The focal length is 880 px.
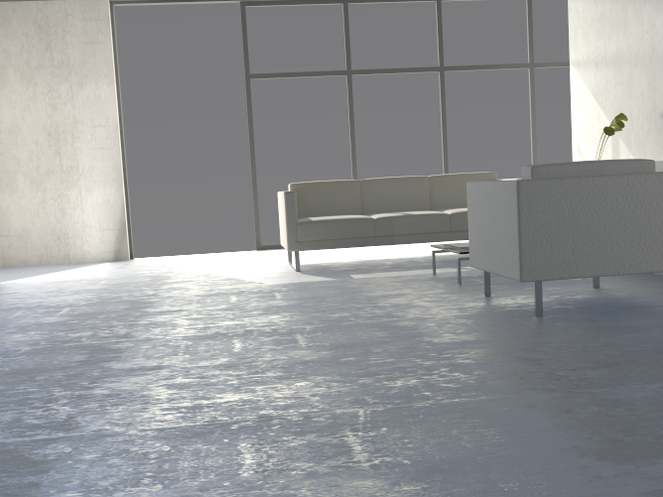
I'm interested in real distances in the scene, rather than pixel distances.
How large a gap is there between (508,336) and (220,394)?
1228mm

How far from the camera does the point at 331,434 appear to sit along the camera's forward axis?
2.18 metres

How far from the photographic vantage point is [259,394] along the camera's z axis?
265 centimetres

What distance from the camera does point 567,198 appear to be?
12.3ft

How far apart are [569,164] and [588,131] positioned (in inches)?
168

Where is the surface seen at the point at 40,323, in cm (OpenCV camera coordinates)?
(-148, 38, 448)

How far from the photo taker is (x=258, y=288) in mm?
5534

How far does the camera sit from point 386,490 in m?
1.75

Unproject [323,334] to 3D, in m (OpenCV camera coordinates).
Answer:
(-0.03, 0.36, 3.65)

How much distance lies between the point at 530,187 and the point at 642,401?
62.0 inches

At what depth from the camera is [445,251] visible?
5.75 metres

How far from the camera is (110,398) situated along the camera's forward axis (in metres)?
2.71

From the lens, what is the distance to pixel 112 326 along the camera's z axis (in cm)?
423

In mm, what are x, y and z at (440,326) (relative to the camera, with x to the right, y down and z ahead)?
(456, 330, 3678)

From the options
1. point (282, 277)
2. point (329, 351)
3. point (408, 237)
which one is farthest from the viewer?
point (408, 237)

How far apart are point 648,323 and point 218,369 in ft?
5.58

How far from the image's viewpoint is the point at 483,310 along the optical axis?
4.08m

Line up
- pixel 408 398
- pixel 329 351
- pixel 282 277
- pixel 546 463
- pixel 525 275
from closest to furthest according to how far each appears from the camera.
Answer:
1. pixel 546 463
2. pixel 408 398
3. pixel 329 351
4. pixel 525 275
5. pixel 282 277

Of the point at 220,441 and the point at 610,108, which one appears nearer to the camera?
the point at 220,441

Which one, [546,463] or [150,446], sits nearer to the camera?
[546,463]

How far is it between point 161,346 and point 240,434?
1.44 m

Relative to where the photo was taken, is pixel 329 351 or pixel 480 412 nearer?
pixel 480 412

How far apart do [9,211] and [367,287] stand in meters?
4.66
